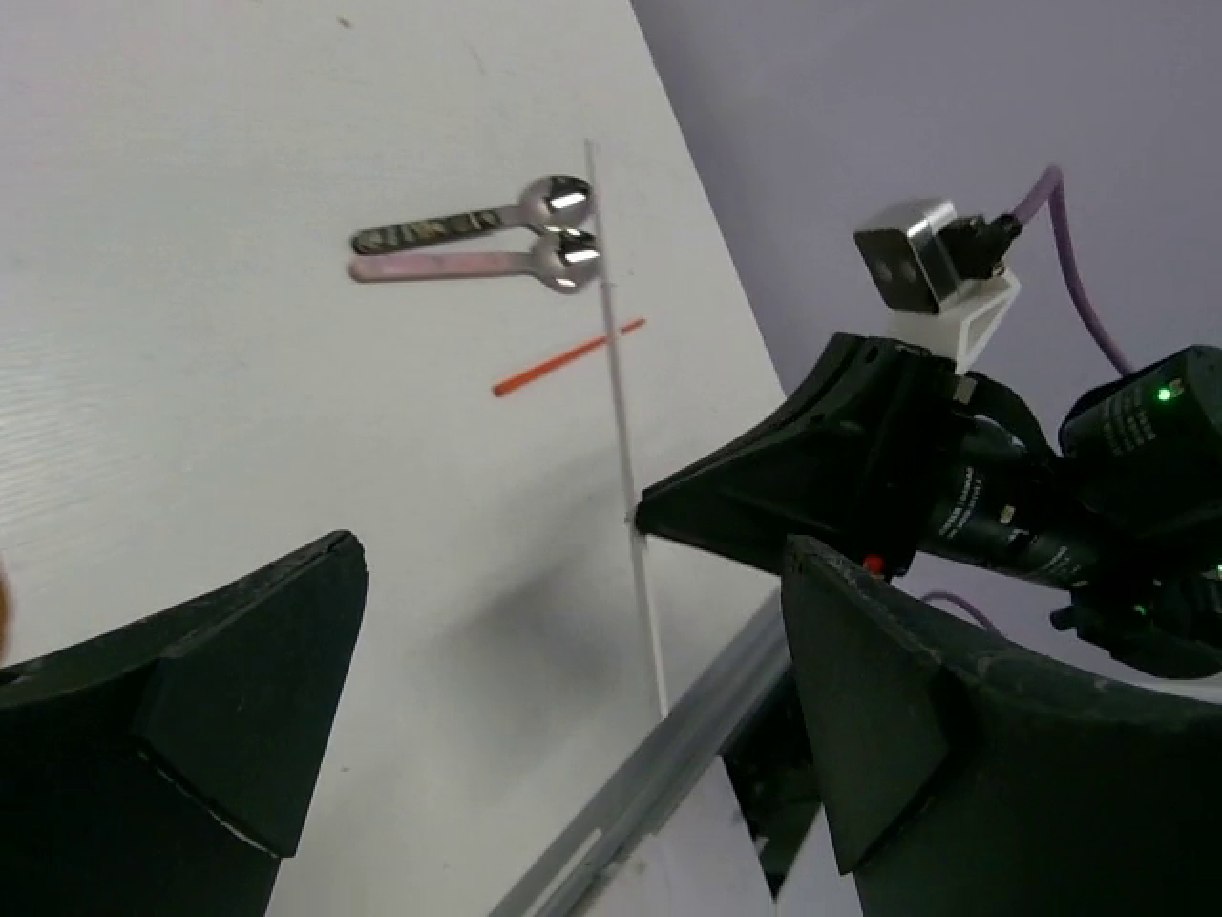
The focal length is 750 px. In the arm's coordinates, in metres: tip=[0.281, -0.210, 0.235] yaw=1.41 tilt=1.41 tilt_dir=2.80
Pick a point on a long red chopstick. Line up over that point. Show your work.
Long red chopstick: at (506, 386)
Spot straight below the gripper: (147, 672)
Gap right in the image ~ 0.158 m
Gap up in the image ~ 0.195 m
Image right, in the arm's axes = (cos(yaw), sin(yaw)) = (cos(1.41), sin(1.41)) = (0.160, 0.987)
Image up, in the arm's axes = (-sin(yaw), cos(yaw)) = (-0.987, 0.160)
Move = gap right * image right + gap up * image up = 0.158 * (0.160, 0.987) + 0.195 * (-0.987, 0.160) = (-0.167, 0.187) m
Goal = tip + move = (0.281, -0.210) + (-0.167, 0.187) = (0.114, -0.023) m
Distance to move = sqrt((-0.167)**2 + 0.187**2) = 0.251 m
Lined up before the move (within 0.02 m)? 0.251 >= 0.02, so no
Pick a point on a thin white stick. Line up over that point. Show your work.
Thin white stick: at (652, 629)
Spot straight below the gripper: (147, 672)
Gap right in the image ~ 0.292 m
Gap up in the image ~ 0.067 m
Image right, in the arm's axes = (cos(yaw), sin(yaw)) = (cos(1.41), sin(1.41)) = (0.160, 0.987)
Image up, in the arm's axes = (-sin(yaw), cos(yaw)) = (-0.987, 0.160)
Move = gap right * image right + gap up * image up = 0.292 * (0.160, 0.987) + 0.067 * (-0.987, 0.160) = (-0.019, 0.299) m
Goal = tip + move = (0.281, -0.210) + (-0.019, 0.299) = (0.262, 0.089) m
Distance to move = sqrt((-0.019)**2 + 0.299**2) = 0.300 m
Lined up before the move (within 0.02 m)? 0.300 >= 0.02, so no
